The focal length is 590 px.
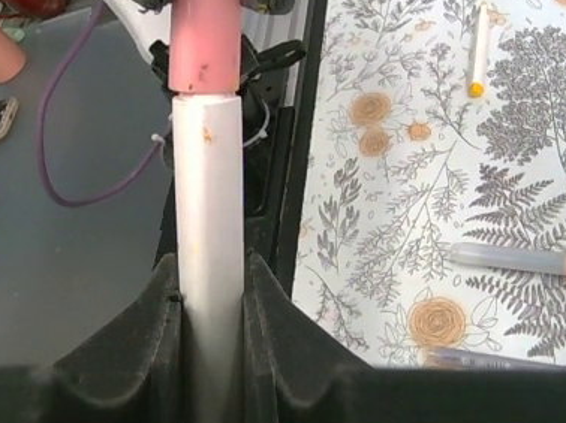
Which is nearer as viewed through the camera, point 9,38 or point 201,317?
point 201,317

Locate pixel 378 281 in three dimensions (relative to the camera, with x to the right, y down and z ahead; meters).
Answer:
(0.072, 0.054, 0.467)

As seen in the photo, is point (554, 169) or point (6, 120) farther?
point (6, 120)

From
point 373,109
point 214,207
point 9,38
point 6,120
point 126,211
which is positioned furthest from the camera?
point 9,38

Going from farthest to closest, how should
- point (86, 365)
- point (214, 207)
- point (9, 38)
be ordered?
1. point (9, 38)
2. point (214, 207)
3. point (86, 365)

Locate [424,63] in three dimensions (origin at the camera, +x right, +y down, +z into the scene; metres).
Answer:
(0.131, -0.139, 0.560)

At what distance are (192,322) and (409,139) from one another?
44.1cm

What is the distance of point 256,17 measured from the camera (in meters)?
0.696

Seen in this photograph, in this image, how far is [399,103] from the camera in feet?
1.796

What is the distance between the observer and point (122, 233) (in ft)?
1.961

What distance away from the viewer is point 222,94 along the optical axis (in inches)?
4.05

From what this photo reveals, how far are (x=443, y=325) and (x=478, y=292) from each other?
0.112 feet

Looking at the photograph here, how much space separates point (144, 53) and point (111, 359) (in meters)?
0.436

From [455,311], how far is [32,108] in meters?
0.624

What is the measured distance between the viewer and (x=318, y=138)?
22.15 inches

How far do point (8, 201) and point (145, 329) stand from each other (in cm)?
68.5

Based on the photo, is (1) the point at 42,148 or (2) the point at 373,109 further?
(1) the point at 42,148

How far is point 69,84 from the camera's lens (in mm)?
779

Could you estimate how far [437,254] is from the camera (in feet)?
1.510

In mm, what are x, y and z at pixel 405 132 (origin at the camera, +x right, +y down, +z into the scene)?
(106, -70, 529)

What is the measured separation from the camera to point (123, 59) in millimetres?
759

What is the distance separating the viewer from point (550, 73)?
505 mm

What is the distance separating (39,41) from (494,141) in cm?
69.8
